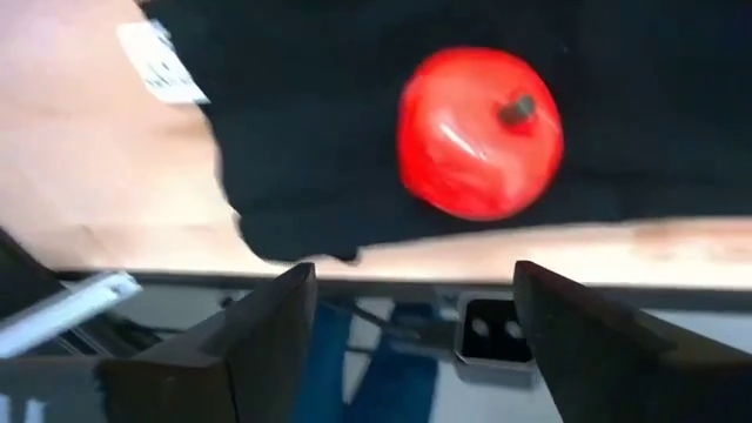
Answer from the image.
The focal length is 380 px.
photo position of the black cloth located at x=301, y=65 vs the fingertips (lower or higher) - Higher.
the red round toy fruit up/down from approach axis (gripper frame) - Up: 3.7 centimetres.
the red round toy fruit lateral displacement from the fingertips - Right: 1.9 centimetres.
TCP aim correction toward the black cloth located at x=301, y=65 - Left: 4.5 centimetres and up: 5.8 centimetres.
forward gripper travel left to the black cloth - 7.6 centimetres.
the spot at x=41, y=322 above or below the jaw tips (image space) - Below.
